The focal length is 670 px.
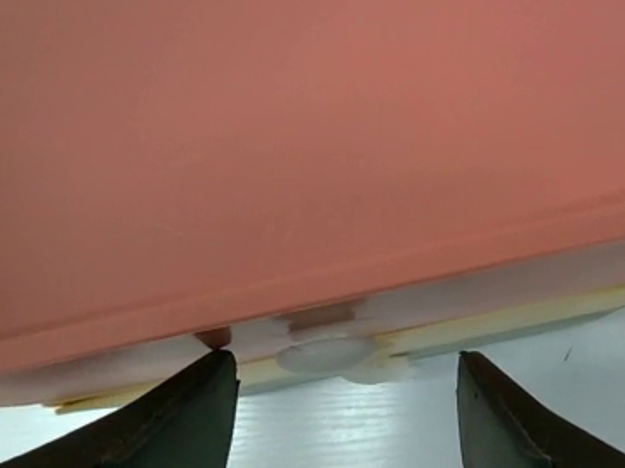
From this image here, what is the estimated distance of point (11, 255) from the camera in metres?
0.123

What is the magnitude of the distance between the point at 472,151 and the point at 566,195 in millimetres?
16

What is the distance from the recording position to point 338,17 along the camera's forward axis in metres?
0.119

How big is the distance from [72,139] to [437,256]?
6.9 cm

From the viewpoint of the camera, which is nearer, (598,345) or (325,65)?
(325,65)

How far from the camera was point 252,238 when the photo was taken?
113 millimetres

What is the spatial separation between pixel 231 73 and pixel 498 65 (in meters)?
0.046

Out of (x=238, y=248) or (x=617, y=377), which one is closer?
(x=238, y=248)

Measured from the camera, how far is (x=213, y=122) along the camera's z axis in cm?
12.0

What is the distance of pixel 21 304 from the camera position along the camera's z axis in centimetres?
12.0

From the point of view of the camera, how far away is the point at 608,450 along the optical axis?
84 millimetres

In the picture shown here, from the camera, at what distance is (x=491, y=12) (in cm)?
11.3

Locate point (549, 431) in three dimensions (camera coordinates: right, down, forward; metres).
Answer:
(0.034, 0.029, 0.092)

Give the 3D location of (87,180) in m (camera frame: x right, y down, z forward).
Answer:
(-0.040, -0.009, 0.122)

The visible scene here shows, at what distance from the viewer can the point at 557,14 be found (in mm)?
110

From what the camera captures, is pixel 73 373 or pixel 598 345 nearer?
pixel 73 373

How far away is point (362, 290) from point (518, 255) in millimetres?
25
